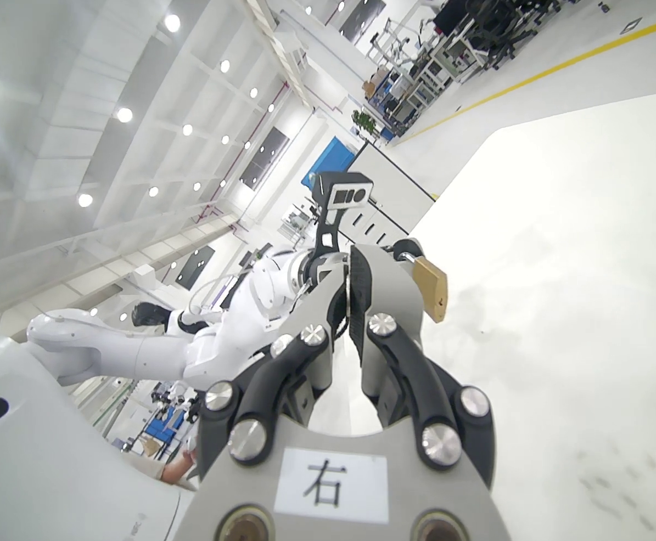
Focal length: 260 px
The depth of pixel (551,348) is 0.7 feet.
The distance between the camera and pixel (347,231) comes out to 6.9 feet.
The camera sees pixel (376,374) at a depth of 0.3 feet.
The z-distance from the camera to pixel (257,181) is 22.8 feet.
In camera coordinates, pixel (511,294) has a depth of 1.0 feet.
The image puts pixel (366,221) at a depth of 6.9 feet.
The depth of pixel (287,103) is 21.9 feet.
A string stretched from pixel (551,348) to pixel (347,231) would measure 6.3 feet.
